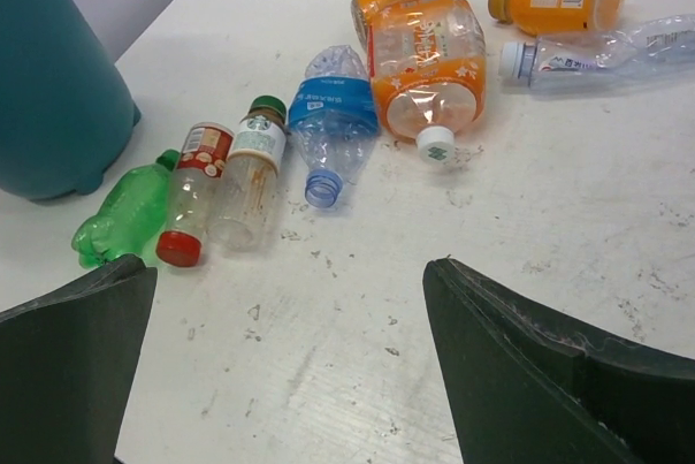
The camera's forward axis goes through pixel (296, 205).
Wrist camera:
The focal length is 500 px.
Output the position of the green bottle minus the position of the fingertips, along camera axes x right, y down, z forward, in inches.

(-6.4, 0.2, 12.1)

